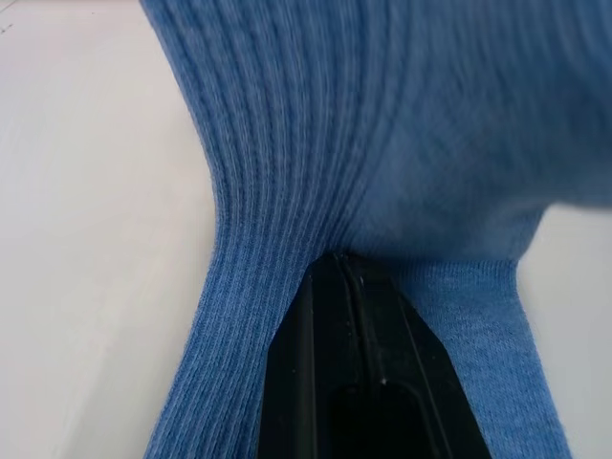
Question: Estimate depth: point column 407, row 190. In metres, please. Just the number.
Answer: 0.078

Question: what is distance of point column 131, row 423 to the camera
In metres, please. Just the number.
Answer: 0.083

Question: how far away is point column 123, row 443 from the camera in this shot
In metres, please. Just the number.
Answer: 0.081

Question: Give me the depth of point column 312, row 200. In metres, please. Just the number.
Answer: 0.083

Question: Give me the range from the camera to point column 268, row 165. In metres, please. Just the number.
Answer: 0.077

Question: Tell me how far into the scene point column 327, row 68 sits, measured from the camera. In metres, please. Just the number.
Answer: 0.063

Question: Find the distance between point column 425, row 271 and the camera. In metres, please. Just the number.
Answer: 0.094

